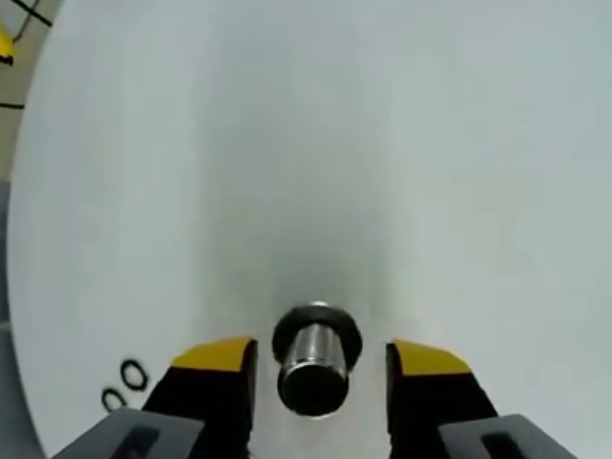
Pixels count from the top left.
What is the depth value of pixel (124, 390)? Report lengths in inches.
5.6

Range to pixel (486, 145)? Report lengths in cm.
14.7

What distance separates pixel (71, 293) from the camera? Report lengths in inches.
5.9

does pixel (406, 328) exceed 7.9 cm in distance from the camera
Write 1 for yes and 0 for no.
1

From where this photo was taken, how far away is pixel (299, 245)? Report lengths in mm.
147

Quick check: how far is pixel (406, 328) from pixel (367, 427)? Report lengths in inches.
2.1

